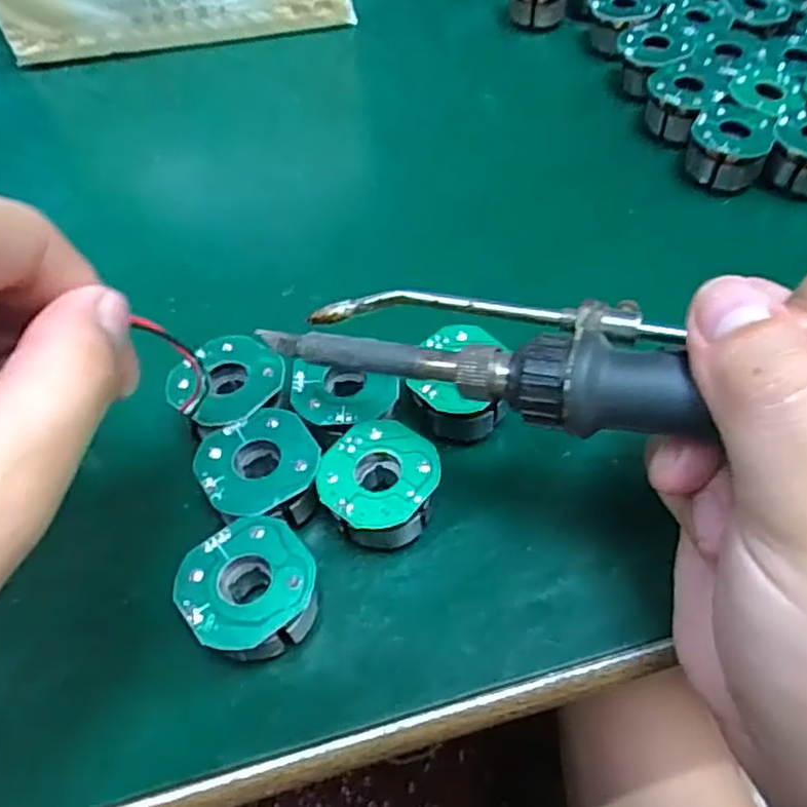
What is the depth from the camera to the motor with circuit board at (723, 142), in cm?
27.7
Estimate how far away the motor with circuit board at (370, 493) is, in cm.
19.1
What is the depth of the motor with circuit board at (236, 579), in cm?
17.4
